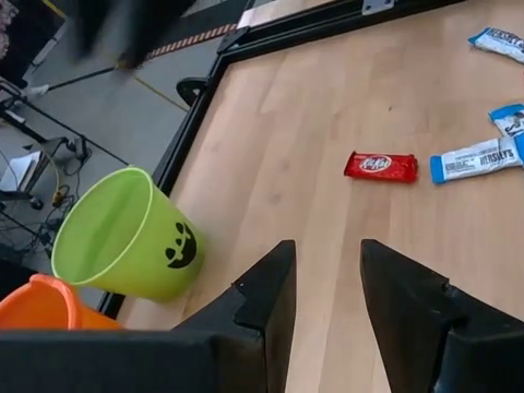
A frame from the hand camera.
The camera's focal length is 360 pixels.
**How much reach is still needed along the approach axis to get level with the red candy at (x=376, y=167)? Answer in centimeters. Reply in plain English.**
Ignoring sideways offset, the red candy at (x=376, y=167) is ahead of the fingertips along the approach axis by 29.1 cm.

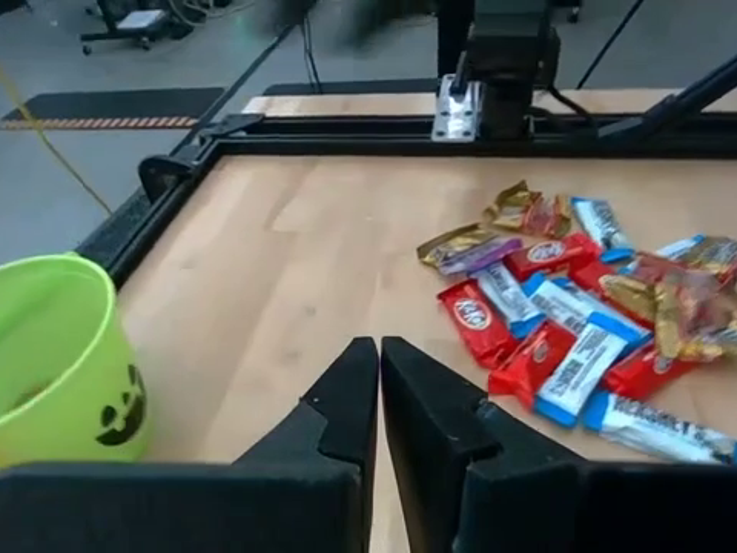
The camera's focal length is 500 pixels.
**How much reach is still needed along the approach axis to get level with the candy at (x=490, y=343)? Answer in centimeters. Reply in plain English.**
Ignoring sideways offset, the candy at (x=490, y=343) is ahead of the fingertips along the approach axis by 24.2 cm.

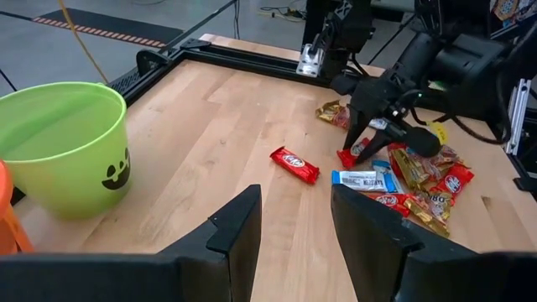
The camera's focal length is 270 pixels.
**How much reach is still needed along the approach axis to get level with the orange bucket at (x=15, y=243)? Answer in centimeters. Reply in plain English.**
Ignoring sideways offset, the orange bucket at (x=15, y=243) is ahead of the fingertips along the approach axis by 8.8 cm.

